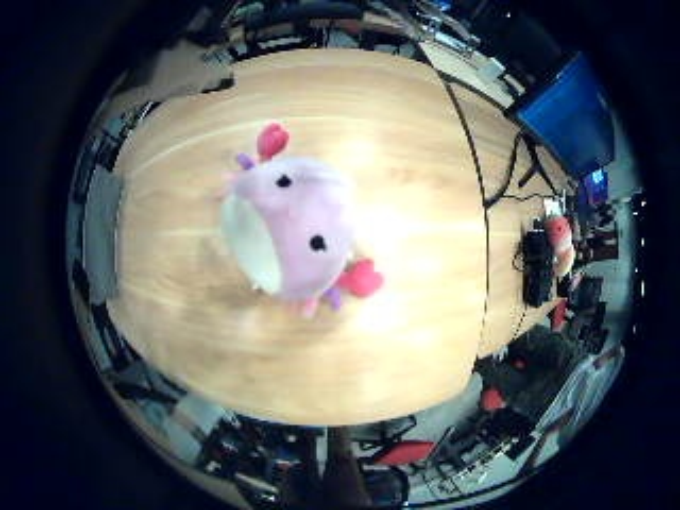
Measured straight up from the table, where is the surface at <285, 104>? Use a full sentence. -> The surface at <285, 104> is 0.0 centimeters above the table.
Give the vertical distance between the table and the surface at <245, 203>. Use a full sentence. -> Relative to the table, the height of the surface at <245, 203> is 8.8 centimeters.
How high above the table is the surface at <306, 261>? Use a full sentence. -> Relative to the table, the height of the surface at <306, 261> is 7.8 centimeters.
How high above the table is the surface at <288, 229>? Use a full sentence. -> The surface at <288, 229> is 8.8 centimeters above the table.
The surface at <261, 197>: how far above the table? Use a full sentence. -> Measured up from the table, the surface at <261, 197> is at 9.0 centimeters.
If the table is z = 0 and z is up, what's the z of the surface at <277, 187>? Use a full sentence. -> Measured up from the table, the surface at <277, 187> is at 8.8 centimeters.
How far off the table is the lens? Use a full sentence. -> The lens's height over the table is 18.4 centimeters.
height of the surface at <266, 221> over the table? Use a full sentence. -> The surface at <266, 221> is 9.0 centimeters above the table.
